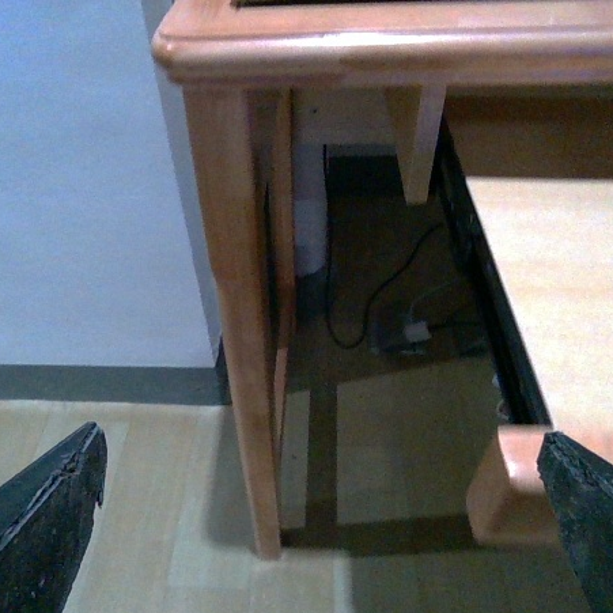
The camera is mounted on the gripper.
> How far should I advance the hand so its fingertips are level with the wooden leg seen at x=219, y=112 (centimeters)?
about 25.0 cm
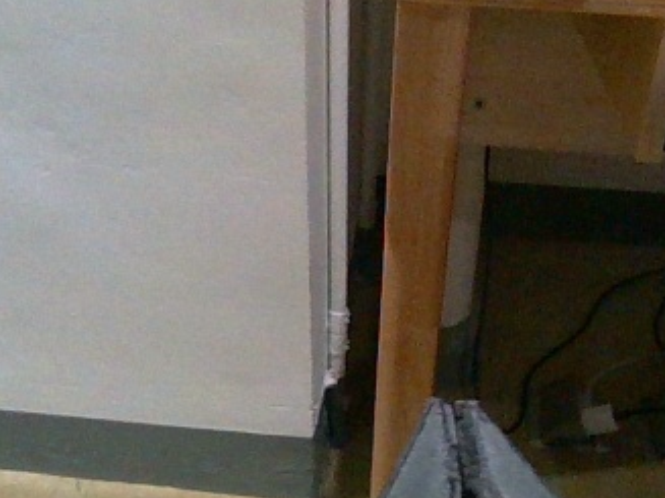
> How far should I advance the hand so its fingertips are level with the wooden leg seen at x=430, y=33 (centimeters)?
about 33.5 cm
